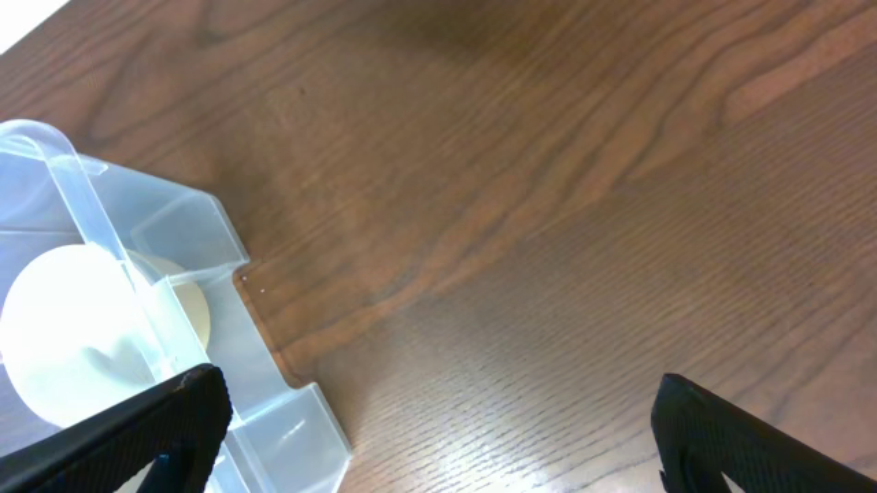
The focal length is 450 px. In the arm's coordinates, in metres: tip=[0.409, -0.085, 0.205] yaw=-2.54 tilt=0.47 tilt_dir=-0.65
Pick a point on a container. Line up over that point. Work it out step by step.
Container: at (77, 200)
Spot straight below the gripper: (485, 298)
Offset right in the picture: about -0.185 m
Offset up in the picture: about 0.055 m
Picture right, in the arm's axes = (cos(yaw), sin(yaw)) = (cos(-2.54), sin(-2.54)) = (-0.824, -0.566)
Picture up, in the arm's axes = (-sin(yaw), cos(yaw)) = (0.566, -0.824)
Move = offset right * picture right + offset up * picture up = -0.185 * (-0.824, -0.566) + 0.055 * (0.566, -0.824) = (0.184, 0.059) m
New position = tip + move = (0.409, -0.085) + (0.184, 0.059) = (0.593, -0.026) m
Length of the move = sqrt(0.184^2 + 0.059^2) = 0.193 m
Lined up to begin with (within 0.02 m)? 0.193 >= 0.02, so no
